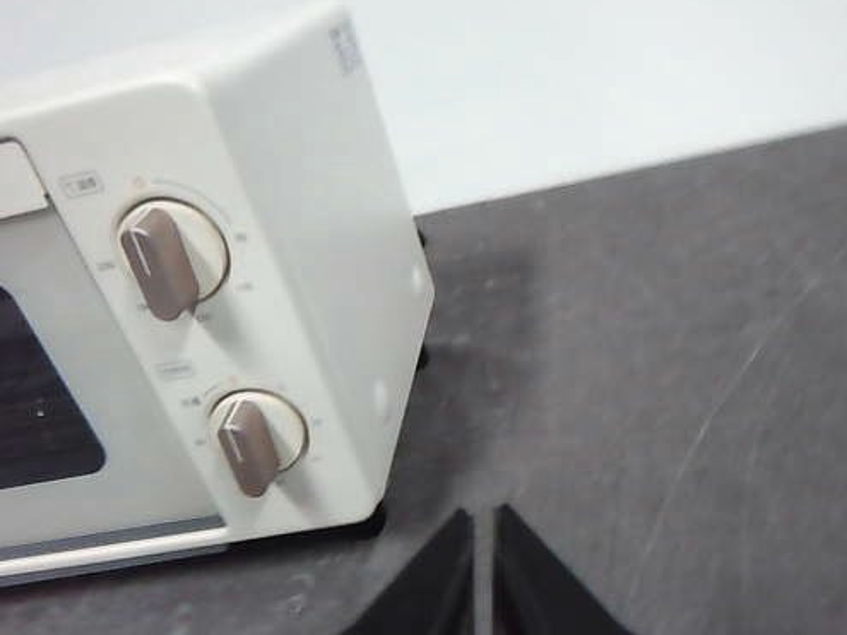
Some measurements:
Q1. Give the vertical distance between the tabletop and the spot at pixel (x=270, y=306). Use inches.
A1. 5 inches

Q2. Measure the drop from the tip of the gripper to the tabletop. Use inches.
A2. 5 inches

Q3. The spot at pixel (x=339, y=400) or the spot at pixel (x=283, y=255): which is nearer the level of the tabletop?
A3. the spot at pixel (x=339, y=400)

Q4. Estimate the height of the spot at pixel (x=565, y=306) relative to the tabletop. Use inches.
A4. 0 inches

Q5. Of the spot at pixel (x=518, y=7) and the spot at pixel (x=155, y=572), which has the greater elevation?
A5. the spot at pixel (x=518, y=7)

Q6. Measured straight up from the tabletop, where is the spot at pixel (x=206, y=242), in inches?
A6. 6 inches

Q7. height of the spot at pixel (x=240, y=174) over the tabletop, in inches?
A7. 7 inches

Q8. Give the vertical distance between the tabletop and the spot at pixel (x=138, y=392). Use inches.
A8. 4 inches

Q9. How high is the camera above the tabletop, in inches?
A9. 9 inches

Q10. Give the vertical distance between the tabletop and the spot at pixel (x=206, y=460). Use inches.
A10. 3 inches

